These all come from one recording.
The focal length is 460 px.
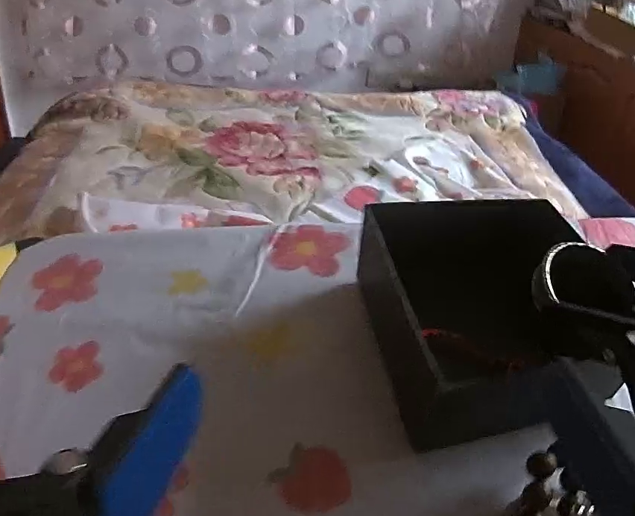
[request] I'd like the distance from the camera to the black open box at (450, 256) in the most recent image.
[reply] About 27.5cm.
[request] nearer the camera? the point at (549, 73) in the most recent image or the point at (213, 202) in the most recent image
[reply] The point at (213, 202) in the most recent image.
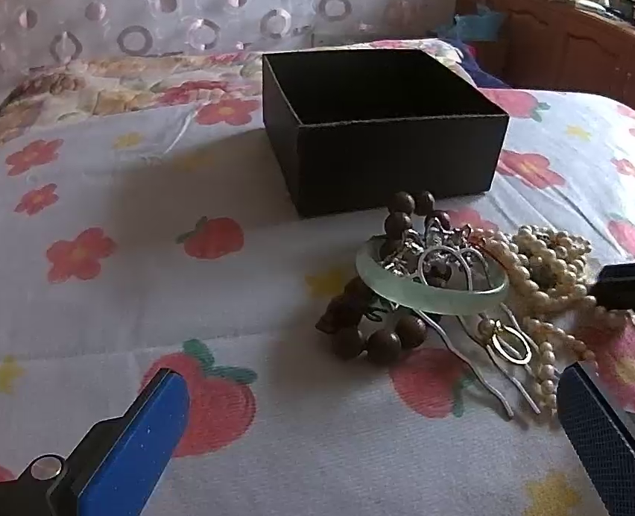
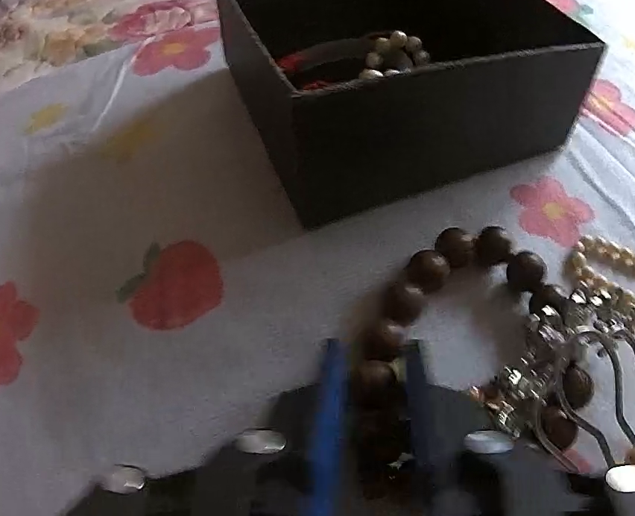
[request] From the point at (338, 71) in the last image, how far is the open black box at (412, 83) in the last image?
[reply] About 9.3cm.
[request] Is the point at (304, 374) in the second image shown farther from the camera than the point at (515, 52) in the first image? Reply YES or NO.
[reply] NO.
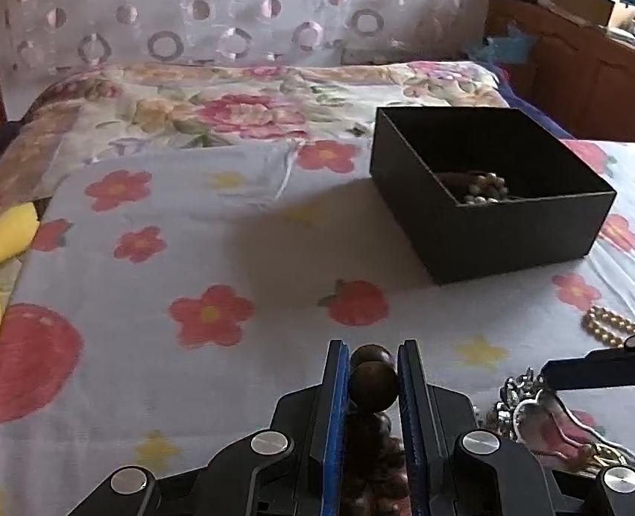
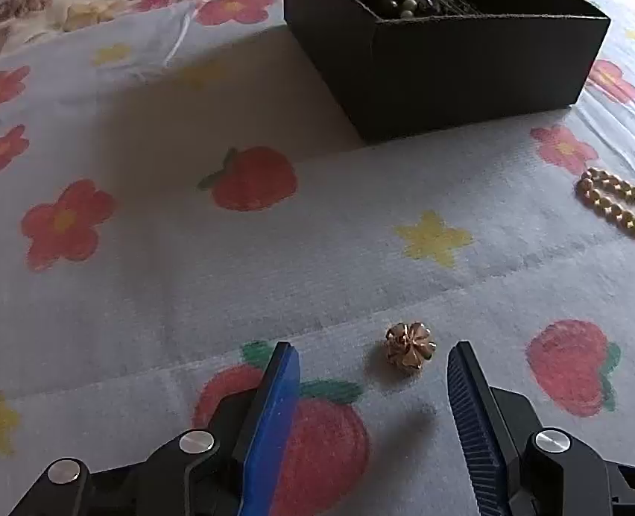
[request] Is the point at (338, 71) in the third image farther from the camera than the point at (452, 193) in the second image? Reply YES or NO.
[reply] NO.
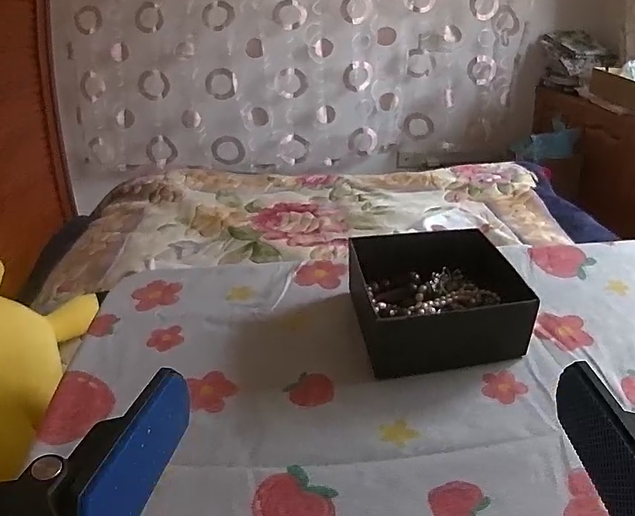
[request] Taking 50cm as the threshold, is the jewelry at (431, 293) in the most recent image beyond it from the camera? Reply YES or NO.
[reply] NO.
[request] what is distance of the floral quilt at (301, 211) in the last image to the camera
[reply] About 128.0cm.
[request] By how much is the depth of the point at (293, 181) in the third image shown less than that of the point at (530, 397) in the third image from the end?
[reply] 4.2cm.
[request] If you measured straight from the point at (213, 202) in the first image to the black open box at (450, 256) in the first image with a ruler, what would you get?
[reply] About 62.3cm.
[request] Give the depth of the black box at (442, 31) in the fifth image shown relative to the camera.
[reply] About 14.7cm.
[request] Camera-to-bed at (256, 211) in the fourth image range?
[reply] About 31.0cm.
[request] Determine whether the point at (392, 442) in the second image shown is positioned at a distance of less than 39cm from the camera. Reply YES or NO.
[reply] YES.
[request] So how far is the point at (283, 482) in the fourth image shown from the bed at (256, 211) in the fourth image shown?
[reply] About 24.8cm.
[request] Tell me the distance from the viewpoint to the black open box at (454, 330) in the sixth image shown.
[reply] About 31.3cm.
